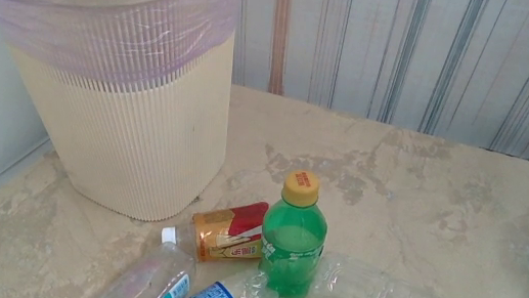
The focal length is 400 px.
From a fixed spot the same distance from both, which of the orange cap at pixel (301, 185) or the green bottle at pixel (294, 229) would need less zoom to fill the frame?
The green bottle.
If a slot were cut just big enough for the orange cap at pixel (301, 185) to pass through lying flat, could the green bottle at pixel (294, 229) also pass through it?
No.
